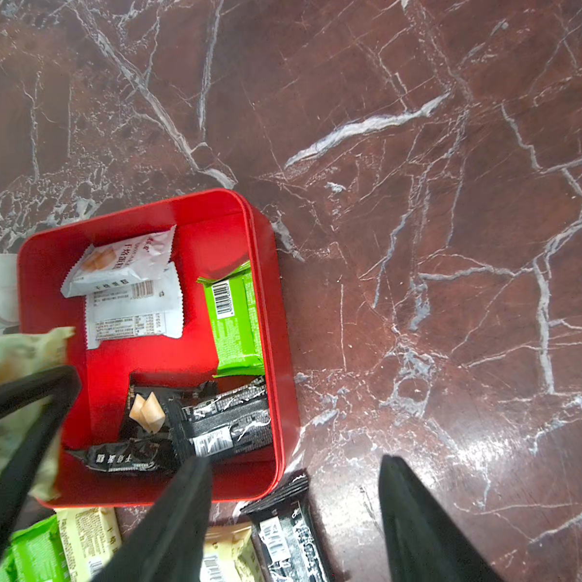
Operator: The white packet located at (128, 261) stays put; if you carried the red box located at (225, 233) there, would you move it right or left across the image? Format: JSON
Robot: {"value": "left"}
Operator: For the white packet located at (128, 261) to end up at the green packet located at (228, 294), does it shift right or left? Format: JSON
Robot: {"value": "right"}
